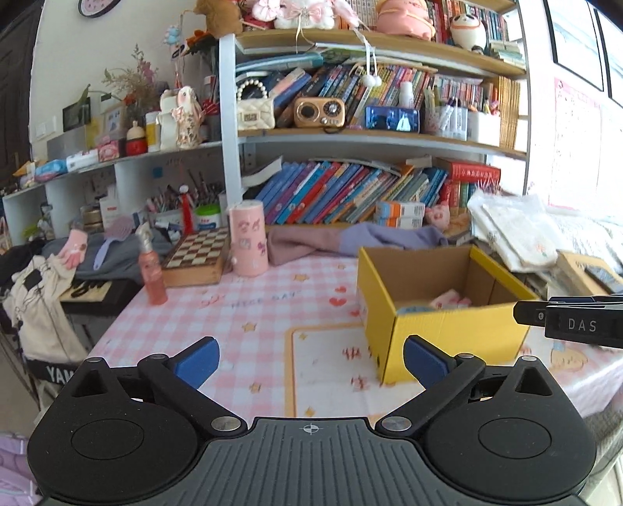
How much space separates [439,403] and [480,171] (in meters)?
1.026

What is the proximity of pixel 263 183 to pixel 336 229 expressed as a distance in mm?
273

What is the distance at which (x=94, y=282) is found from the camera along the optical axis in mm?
595

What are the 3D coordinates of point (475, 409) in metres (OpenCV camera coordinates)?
(0.041, 0.036, 0.059)

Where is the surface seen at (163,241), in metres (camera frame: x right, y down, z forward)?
(-0.414, -0.075, 0.732)

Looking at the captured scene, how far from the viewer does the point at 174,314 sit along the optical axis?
52.2cm

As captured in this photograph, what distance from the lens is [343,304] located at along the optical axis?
559 mm

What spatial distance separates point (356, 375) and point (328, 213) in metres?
0.587

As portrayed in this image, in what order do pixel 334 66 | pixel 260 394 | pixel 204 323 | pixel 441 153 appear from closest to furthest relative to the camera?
1. pixel 260 394
2. pixel 204 323
3. pixel 334 66
4. pixel 441 153

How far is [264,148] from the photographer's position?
956 millimetres

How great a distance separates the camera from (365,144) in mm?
918

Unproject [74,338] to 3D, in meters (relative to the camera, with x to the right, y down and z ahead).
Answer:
(-0.633, 0.185, 0.563)

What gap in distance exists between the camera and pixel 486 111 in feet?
2.168

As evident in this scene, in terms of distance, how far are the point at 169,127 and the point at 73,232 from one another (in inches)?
17.66

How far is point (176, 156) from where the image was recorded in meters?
0.970

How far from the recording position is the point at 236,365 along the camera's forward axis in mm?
408

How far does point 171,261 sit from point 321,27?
71.4 cm

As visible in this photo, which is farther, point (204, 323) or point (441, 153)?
point (441, 153)

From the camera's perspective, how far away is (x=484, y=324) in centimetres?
33.2

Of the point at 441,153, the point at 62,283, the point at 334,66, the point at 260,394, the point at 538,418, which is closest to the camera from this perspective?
the point at 538,418

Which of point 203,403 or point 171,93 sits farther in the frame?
point 171,93

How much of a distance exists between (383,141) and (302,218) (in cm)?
35.4

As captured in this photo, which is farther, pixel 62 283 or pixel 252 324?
pixel 62 283
